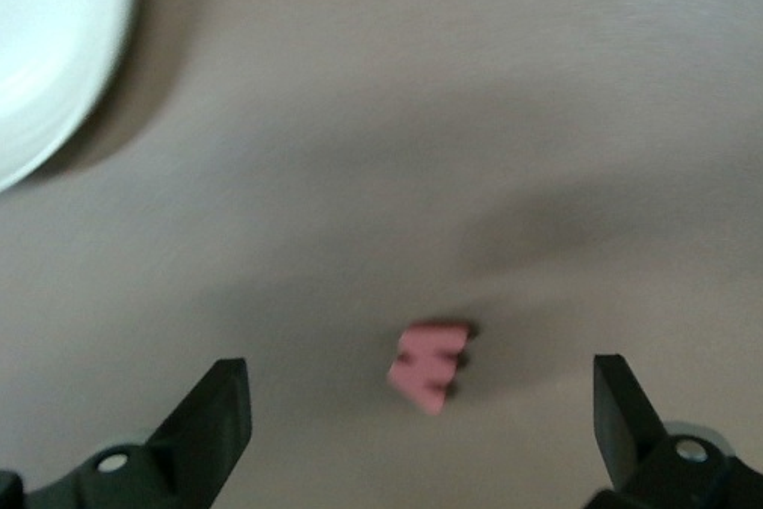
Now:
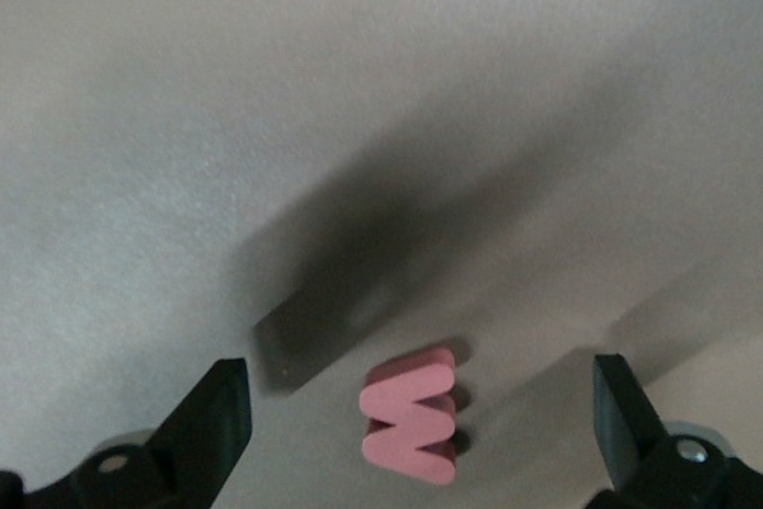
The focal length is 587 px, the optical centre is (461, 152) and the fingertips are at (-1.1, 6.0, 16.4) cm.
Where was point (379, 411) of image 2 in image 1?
[408, 353]
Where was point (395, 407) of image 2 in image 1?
[419, 354]
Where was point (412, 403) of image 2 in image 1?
[431, 354]
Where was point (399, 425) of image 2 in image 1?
[417, 365]
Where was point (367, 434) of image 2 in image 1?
[394, 365]
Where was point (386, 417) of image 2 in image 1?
[411, 358]
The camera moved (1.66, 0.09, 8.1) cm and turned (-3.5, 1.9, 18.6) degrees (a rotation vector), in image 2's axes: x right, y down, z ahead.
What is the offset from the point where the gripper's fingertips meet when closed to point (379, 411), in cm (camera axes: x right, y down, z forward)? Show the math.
Same point in image 1: (408, 353)
Lens distortion: small
With the camera's turn undone = (408, 353) rotated by (3.5, -1.9, -18.6) degrees = (450, 324)
Disparity in y = 324 − 411 = -87 px
Pixels from centre = 324 − 152 = 172 px
Depth = (focal length × move down − pixels from centre × move ahead) ÷ disparity = (587 × 0.09 − 172 × 8.1) ÷ (-87) = (52.83 − 1393.2) ÷ (-87) = -1340.37 ÷ (-87) = 15.4 cm
Right of the camera = (x − centre x) × depth ÷ focal length = (379 − 461) × 15.4 ÷ 587 = -2.2 cm
Down from the camera = (y − centre y) × depth ÷ focal length = (411 − 152) × 15.4 ÷ 587 = 6.8 cm
Offset = (right, down, depth) − fingertips = (-2.2, 6.8, 15.4) − (-1.1, 6.0, 16.4) = (-1.1, 0.8, -1.0) cm
Would closing now pinch that exact spot? yes
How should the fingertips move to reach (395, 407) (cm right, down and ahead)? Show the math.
Same point in image 1: (419, 354)
Lens distortion: small
With the camera's turn undone = (419, 354) rotated by (3.5, -1.9, -18.6) degrees = (461, 321)
Disparity in y = 321 − 407 = -86 px
Pixels from centre = 321 − 152 = 169 px
Depth = (focal length × move down − pixels from centre × move ahead) ÷ disparity = (587 × 0.09 − 169 × 8.1) ÷ (-86) = (52.83 − 1368.9) ÷ (-86) = -1316.07 ÷ (-86) = 15.3 cm
Right of the camera = (x − centre x) × depth ÷ focal length = (395 − 461) × 15.3 ÷ 587 = -1.7 cm
Down from the camera = (y − centre y) × depth ÷ focal length = (407 − 152) × 15.3 ÷ 587 = 6.6 cm
Offset = (right, down, depth) − fingertips = (-1.7, 6.6, 15.3) − (-1.1, 6.0, 16.4) = (-0.6, 0.6, -1.1) cm
Would closing now pinch that exact spot? yes
